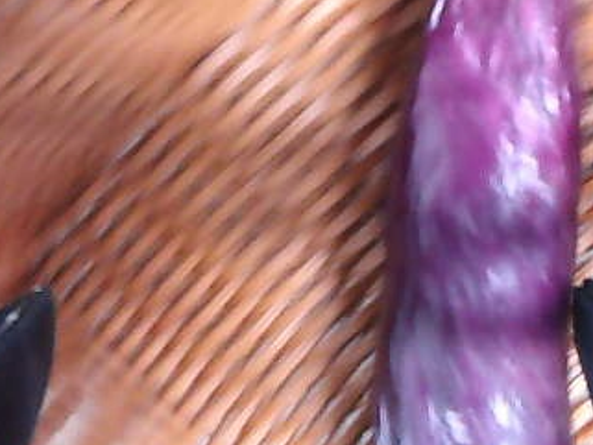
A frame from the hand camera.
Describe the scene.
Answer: A long, shiny purple object runs down the right side of the view, in front of a brown surface with slanted, ribbed lines. Dark gripper tips show at the left and right edges. The picture is blurry.
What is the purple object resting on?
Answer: It seems to be resting on a brown surface with a ribbed, woven look.
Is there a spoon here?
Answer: No, there is no spoon in view.
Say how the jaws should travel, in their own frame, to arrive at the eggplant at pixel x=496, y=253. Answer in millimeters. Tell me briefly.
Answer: About 26 mm to the right, 14 mm up and 7 mm back.
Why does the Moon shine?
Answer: The Moon shines because it reflects light from the Sun.
